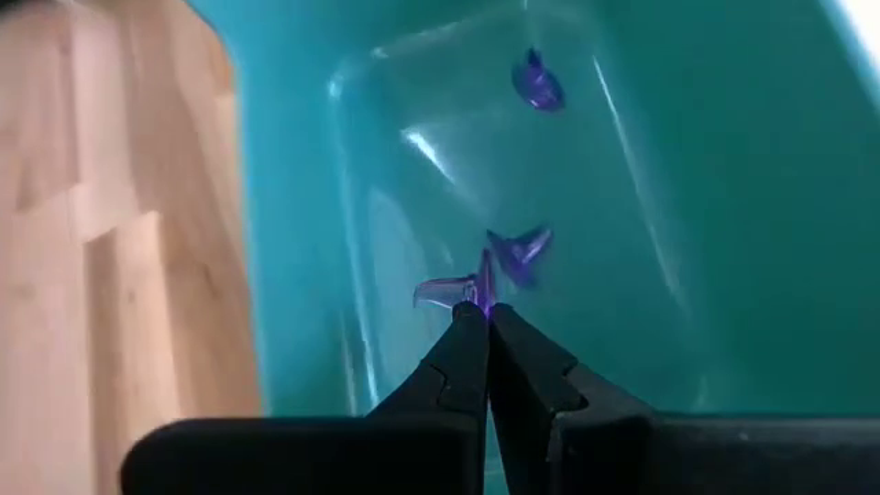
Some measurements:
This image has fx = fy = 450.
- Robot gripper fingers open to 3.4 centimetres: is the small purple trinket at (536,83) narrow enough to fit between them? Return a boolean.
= True
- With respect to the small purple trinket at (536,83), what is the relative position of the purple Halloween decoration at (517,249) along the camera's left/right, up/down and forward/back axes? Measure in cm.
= 1.1 to the left, 7.0 down, 1.8 back
